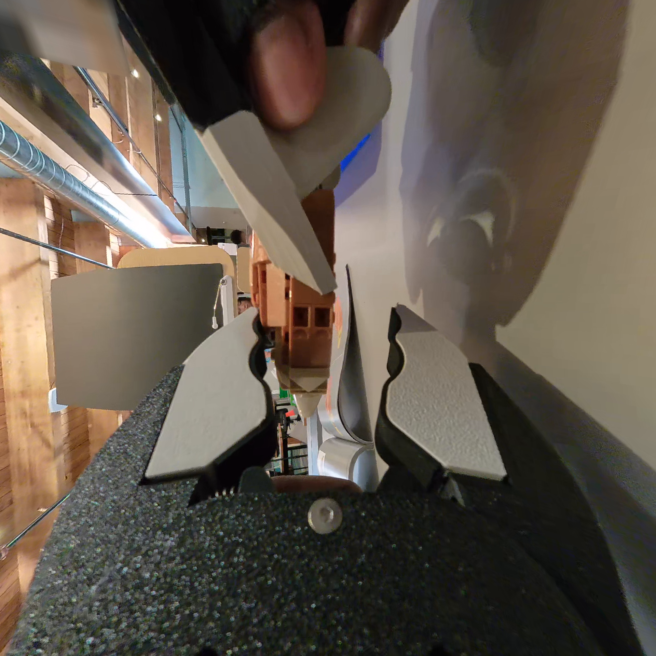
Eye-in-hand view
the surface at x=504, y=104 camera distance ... 0.10m
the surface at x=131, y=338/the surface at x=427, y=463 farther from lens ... the surface at x=131, y=338
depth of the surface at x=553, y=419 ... 0.09m
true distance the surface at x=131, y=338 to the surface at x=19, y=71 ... 3.12m
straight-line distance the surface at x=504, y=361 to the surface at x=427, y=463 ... 0.07m
